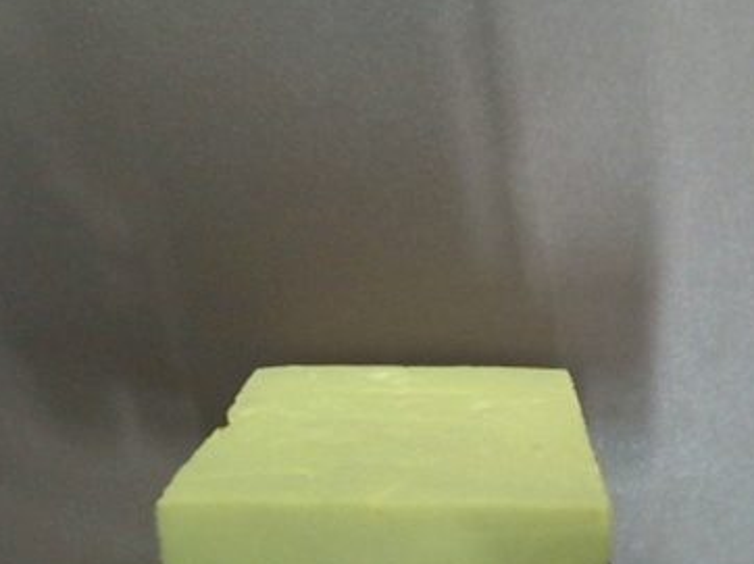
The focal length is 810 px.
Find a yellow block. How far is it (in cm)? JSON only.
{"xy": [388, 540], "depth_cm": 10.9}
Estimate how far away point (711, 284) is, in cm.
16.3
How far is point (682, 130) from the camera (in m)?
0.16
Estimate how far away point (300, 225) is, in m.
0.16
